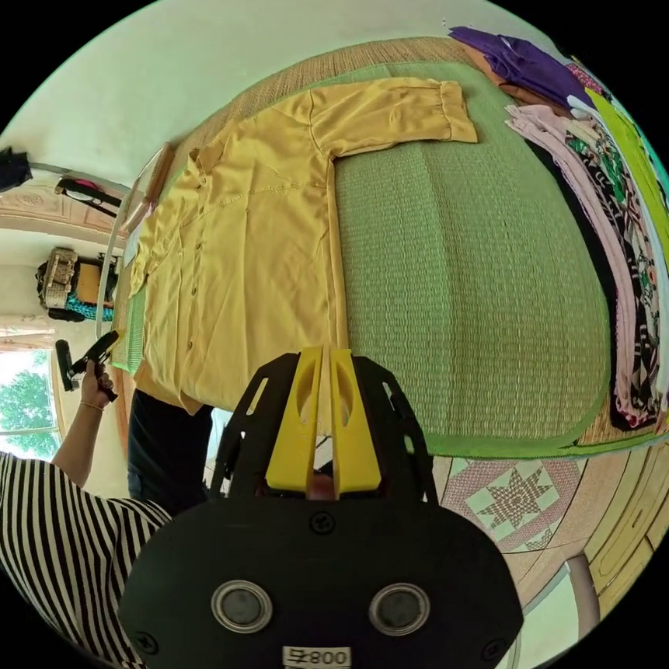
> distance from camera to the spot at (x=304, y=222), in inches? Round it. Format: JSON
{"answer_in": 14}
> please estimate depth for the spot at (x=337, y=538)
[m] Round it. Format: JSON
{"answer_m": 0.04}
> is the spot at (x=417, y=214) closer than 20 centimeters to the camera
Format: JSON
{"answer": false}
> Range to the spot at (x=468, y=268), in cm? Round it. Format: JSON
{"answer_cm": 26}
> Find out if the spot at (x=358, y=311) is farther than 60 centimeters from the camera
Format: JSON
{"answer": false}
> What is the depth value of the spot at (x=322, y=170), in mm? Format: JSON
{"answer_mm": 355}
